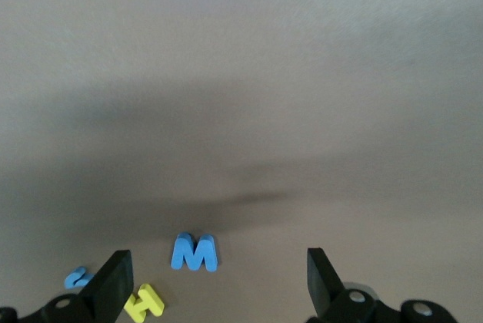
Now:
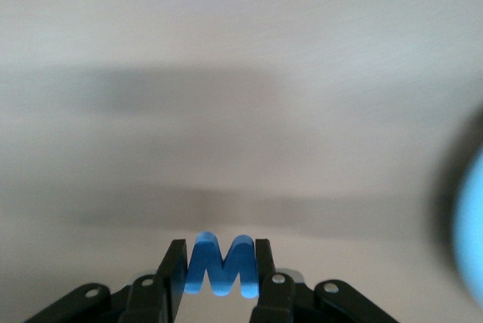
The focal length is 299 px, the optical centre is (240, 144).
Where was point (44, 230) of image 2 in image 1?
[246, 111]
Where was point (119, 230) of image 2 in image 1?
[331, 90]
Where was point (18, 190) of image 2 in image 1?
[212, 71]
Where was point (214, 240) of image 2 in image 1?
moved
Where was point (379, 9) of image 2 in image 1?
out of view
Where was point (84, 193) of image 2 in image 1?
[289, 54]
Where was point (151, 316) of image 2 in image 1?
on the gripper
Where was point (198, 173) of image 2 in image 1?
out of view
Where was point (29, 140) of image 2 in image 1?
[220, 6]
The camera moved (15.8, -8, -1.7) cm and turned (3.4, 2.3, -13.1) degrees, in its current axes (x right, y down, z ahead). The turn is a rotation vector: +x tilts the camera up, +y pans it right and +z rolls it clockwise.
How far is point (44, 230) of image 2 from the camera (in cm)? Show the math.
Same point in image 1: (246, 111)
Lens distortion: small
With the camera's turn undone = (246, 111) rotated by (-3.4, -2.3, 13.1) degrees = (239, 130)
Parallax in x = 239 - 44 = 195 px
Pixels from centre = 239 - 240 = -1 px
Depth = (focal length * move right - pixels from centre * move ahead) / parallax = (299 * 15.8 - (-1) * (-1.7)) / 195 = (4724.2 - 1.7) / 195 = 4722.5 / 195 = 24.2 cm
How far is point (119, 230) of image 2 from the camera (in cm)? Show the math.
Same point in image 1: (331, 90)
Lens distortion: small
With the camera's turn undone = (331, 90) rotated by (-3.4, -2.3, 13.1) degrees = (325, 129)
Parallax in x = 325 - 119 = 206 px
Pixels from centre = 325 - 240 = 85 px
Depth = (focal length * move right - pixels from centre * move ahead) / parallax = (299 * 15.8 - 85 * (-1.7)) / 206 = (4724.2 - (-144.5)) / 206 = 4868.7 / 206 = 23.6 cm
